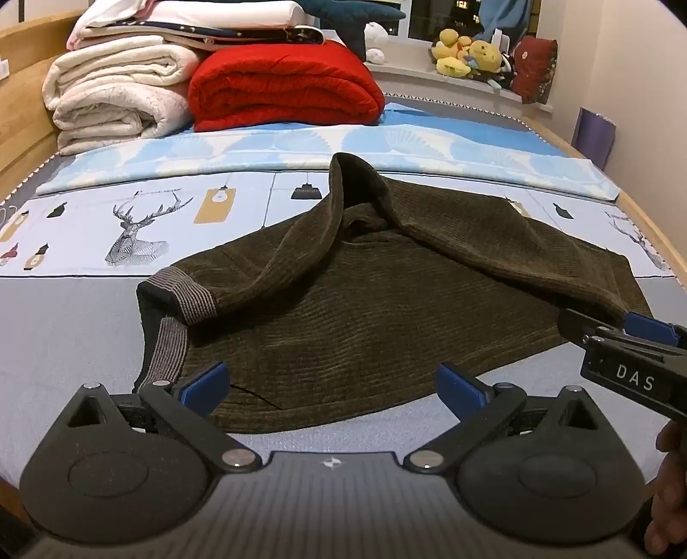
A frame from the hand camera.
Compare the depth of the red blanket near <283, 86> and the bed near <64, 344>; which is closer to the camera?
the bed
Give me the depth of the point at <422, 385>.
about 0.314 m
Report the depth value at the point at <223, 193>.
about 0.582 m
